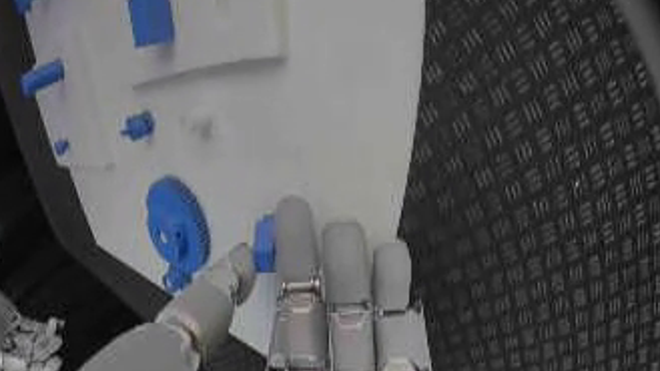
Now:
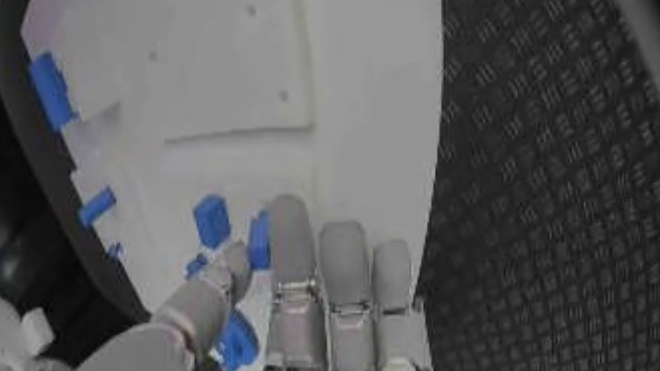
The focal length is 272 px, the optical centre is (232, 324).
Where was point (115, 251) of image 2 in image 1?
[62, 150]
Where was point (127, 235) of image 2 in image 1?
[76, 128]
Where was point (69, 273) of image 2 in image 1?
[37, 234]
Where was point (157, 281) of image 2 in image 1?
[104, 188]
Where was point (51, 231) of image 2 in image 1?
[22, 186]
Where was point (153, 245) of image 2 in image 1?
[98, 127]
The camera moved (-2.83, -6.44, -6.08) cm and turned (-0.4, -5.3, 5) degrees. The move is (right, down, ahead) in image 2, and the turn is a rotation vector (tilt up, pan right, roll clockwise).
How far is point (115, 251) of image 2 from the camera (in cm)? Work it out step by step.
Same point in image 1: (62, 150)
Lens distortion: too large to triangulate
Depth ≈ 30.7 cm
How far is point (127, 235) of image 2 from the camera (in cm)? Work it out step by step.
Same point in image 1: (76, 128)
Lens distortion: too large to triangulate
Depth ≈ 28.1 cm
